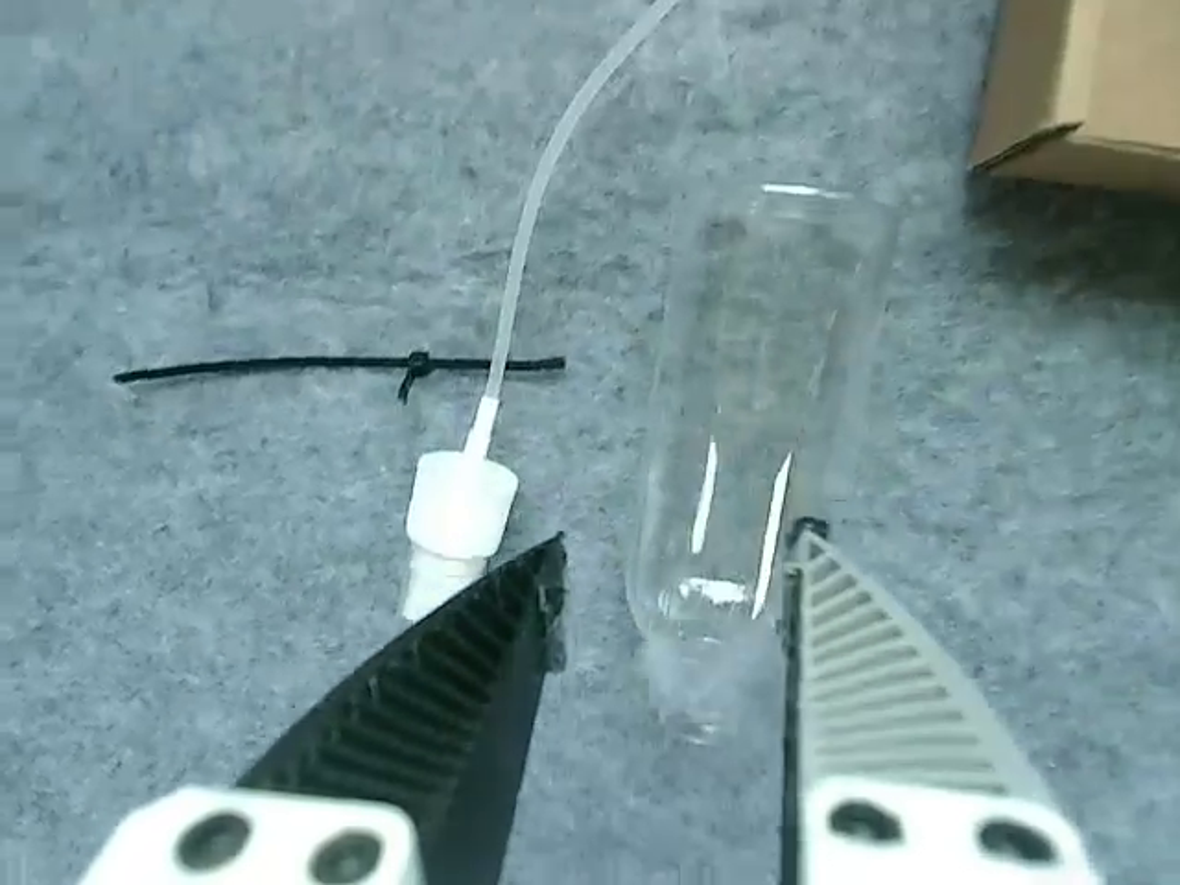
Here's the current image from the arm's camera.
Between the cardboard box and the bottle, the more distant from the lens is the bottle.
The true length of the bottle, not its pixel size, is 131 mm.
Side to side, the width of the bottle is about 44 mm.
